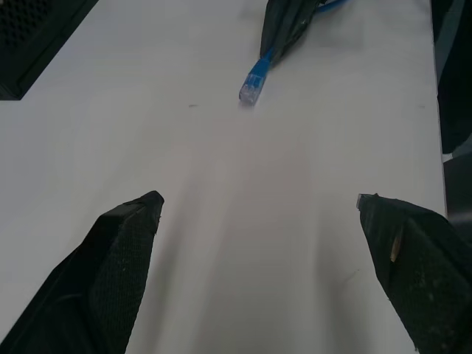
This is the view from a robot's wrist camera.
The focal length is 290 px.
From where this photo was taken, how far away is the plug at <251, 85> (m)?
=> 0.202 m
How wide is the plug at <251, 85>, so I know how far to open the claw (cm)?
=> 1.3 cm
